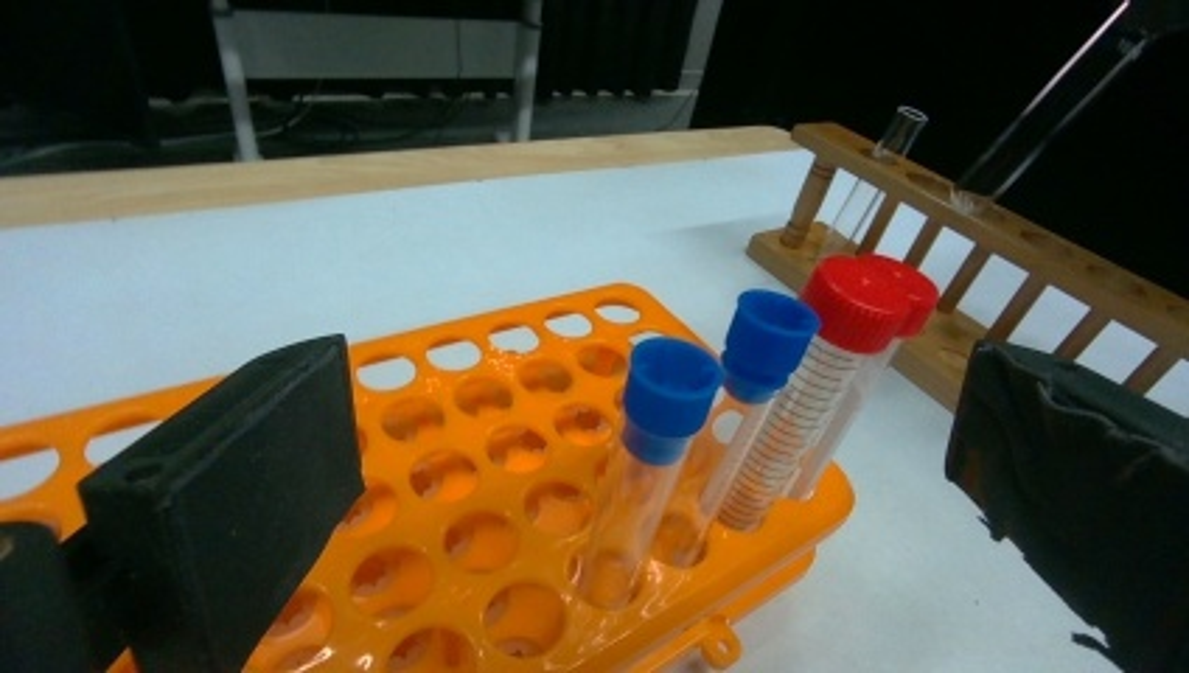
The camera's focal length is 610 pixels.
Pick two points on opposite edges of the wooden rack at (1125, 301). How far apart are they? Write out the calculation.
Physical size: about 9.2 cm
Edges: (917, 385), (1006, 210)
Apparent size = sqrt((1006 - 917)^2 + (385 - 210)^2) = 196 px
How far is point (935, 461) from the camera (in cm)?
27.1
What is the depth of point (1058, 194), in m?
0.852
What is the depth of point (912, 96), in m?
1.064
